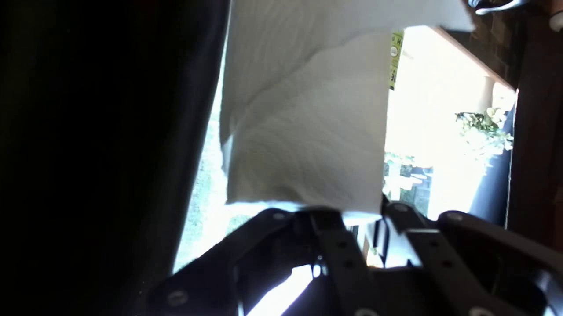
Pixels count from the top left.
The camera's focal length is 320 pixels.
### What's the straight distance from the surface at [304, 48] over to the paper towel @ [308, 110]? Tell me briefly.
It comes to 0.024 m.

### distance from camera to the paper towel @ [308, 110]? Tell me briefly.
Approximately 0.125 m.

### Tell me the distance between the surface at [337, 185] and the surface at [165, 289]. Tell me briefly.
Somewhere around 0.071 m.

### Distance of the surface at [304, 48] from the lens? Tell me briefly.
Depth: 0.124 m.

### Compare the surface at [241, 268] with the surface at [279, 77]: which one is closer to the camera? Tell me briefly.
The closer one is the surface at [241, 268].

